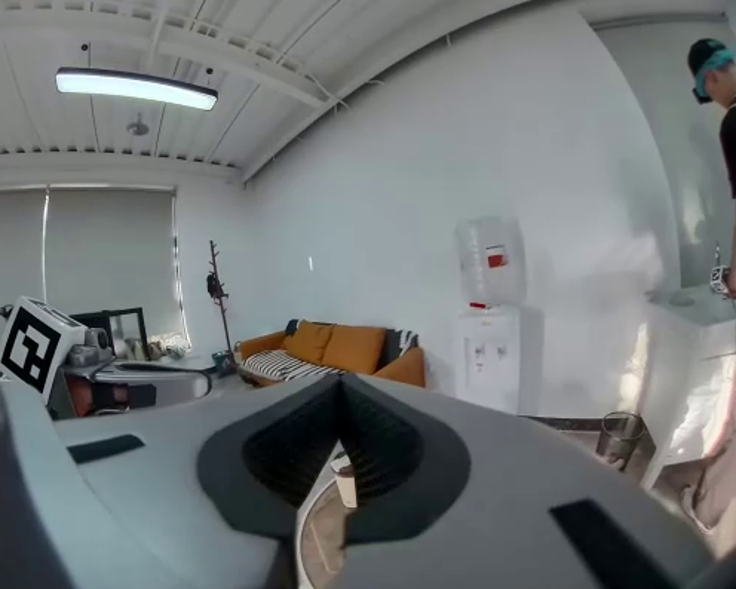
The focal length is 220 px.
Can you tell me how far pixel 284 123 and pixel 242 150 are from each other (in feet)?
2.523

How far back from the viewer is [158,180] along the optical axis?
189.4cm

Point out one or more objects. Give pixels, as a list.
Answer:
- small cup [343, 476]

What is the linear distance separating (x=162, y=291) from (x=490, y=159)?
3.533 m

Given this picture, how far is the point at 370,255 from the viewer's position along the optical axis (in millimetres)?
1793

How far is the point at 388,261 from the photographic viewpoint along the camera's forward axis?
5.593 ft

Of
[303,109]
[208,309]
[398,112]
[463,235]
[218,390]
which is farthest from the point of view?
[208,309]

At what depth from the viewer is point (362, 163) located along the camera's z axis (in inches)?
65.96

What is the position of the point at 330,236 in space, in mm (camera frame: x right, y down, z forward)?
(-354, -544, 2031)

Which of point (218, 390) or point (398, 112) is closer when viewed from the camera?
point (398, 112)

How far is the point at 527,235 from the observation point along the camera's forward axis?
1.115 meters

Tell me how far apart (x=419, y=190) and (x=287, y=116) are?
170.3cm

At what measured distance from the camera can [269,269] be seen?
2777 millimetres

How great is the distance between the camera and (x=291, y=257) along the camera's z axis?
95.93 inches

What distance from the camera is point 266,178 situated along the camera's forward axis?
101.08 inches

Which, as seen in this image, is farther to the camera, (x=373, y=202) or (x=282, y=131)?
(x=282, y=131)

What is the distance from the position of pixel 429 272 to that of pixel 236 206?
284.1 centimetres

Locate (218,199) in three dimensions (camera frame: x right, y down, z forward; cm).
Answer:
(-208.0, -129.5, 254.5)
